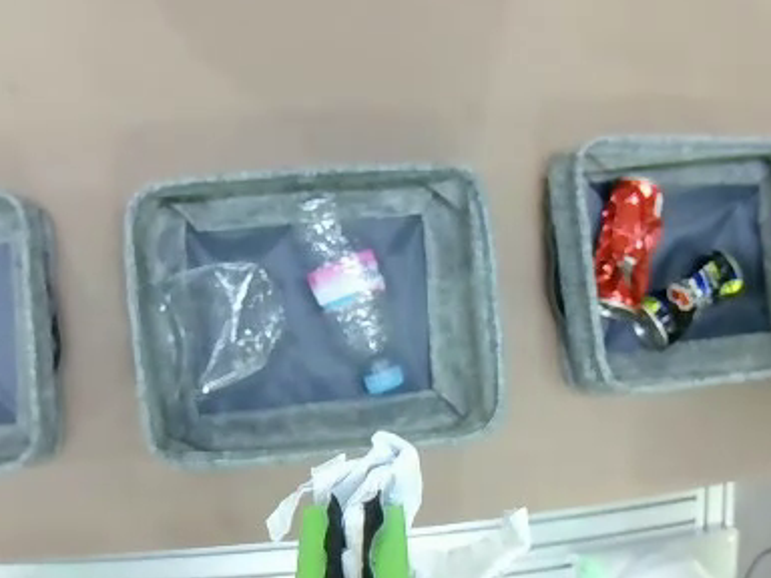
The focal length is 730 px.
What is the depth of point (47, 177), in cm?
60.7
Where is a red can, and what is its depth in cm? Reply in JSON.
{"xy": [635, 203], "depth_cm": 59.2}
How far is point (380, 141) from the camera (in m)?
0.627
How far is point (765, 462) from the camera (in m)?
0.672
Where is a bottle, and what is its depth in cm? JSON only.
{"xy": [346, 277], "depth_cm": 57.7}
